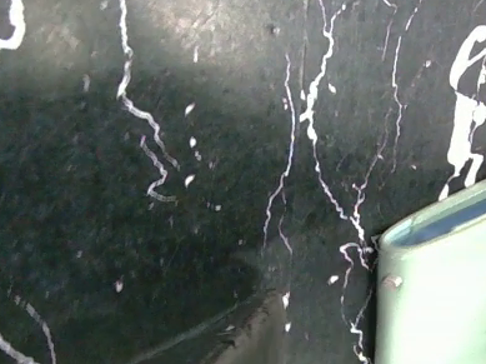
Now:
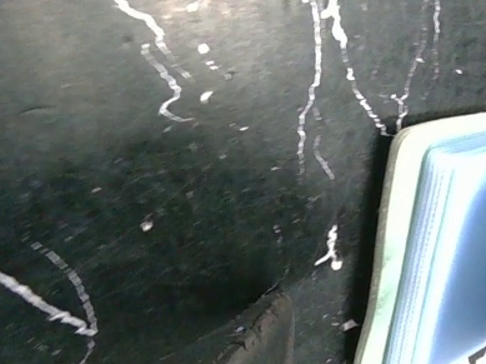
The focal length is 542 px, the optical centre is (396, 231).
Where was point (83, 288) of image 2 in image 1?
[50, 337]
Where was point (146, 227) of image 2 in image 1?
[119, 287]
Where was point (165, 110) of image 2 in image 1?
[151, 191]
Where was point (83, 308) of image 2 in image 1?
[49, 355]
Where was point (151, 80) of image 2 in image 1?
[143, 166]
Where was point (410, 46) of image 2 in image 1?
[373, 145]
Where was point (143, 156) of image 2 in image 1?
[125, 228]
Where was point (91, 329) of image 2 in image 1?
out of view
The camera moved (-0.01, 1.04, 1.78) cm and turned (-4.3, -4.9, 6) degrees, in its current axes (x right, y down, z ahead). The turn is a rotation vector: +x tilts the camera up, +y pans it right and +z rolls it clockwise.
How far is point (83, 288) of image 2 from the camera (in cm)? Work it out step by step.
Same point in image 1: (50, 337)
Lens distortion: small
Without the rotation = (50, 337) rotated by (4.3, 4.9, -6) degrees = (126, 322)
Parallax in x = 126 − 83 = 43 px
Pixels from centre = 126 − 396 = -270 px
Depth = (focal length × move right − pixels from centre × move ahead) ÷ parallax = (542 × (-0.01) − (-270) × 1.78) ÷ 43 = (-5.42 − (-480.6)) ÷ 43 = 475.18 ÷ 43 = 11.1 cm
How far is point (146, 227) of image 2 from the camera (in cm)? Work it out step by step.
Same point in image 1: (119, 287)
Lens distortion: small
Without the rotation = (119, 287) rotated by (4.3, 4.9, -6) degrees = (182, 270)
Parallax in y = 270 − 227 = 43 px
Pixels from centre = 270 − 231 = 39 px
Depth = (focal length × move down − pixels from centre × move ahead) ÷ parallax = (542 × 1.04 − 39 × 1.78) ÷ 43 = (563.68 − 69.42) ÷ 43 = 494.26 ÷ 43 = 11.5 cm
